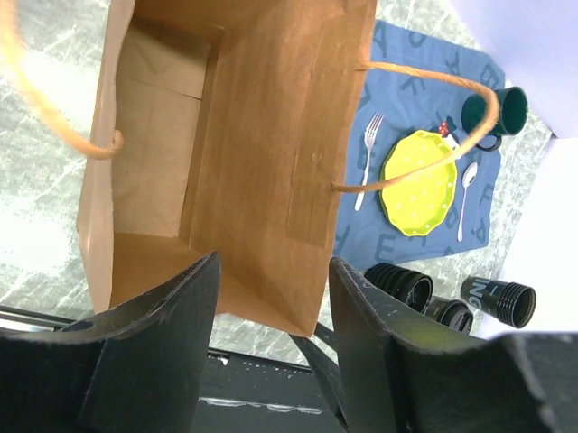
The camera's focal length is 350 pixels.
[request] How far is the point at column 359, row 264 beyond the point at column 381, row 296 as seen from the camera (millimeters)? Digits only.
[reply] 532
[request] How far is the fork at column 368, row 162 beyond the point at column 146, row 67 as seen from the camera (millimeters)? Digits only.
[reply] 189
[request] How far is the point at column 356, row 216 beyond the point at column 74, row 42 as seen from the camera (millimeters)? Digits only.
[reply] 224
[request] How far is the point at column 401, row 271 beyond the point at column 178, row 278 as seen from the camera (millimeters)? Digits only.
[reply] 484
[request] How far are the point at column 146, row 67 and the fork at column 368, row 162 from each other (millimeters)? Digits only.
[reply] 369
